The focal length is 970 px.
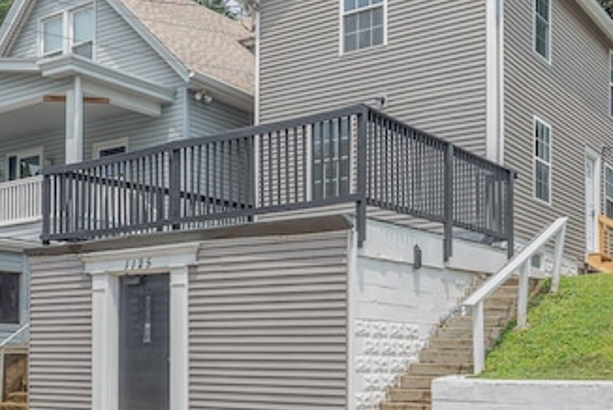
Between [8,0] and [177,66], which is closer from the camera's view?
[177,66]

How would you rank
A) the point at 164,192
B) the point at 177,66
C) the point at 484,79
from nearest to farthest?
the point at 164,192 → the point at 484,79 → the point at 177,66

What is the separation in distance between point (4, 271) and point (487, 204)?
919cm

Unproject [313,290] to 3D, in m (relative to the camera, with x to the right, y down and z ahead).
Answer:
(0.07, 0.91, 10.41)

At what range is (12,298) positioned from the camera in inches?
709

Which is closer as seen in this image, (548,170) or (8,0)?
(548,170)

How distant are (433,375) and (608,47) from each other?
12.3m

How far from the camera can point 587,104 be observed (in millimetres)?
19108

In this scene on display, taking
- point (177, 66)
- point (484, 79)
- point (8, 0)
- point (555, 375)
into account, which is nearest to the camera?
point (555, 375)

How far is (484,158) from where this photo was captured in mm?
13764

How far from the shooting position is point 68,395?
1278 cm

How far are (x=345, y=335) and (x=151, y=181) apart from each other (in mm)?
3685

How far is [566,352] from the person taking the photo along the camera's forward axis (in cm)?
1063

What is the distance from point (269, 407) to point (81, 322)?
131 inches

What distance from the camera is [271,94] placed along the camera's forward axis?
17410 mm

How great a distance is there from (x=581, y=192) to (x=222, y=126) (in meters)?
7.24

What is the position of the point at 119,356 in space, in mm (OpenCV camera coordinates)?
(-2337, 1885, 12318)

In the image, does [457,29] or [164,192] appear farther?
[457,29]

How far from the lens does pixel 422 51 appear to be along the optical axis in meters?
15.6

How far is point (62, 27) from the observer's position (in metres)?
21.5

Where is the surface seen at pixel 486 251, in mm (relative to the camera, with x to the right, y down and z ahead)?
(2396, 610, 12986)

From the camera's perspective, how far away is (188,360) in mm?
11422

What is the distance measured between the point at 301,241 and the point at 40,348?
4.62 meters
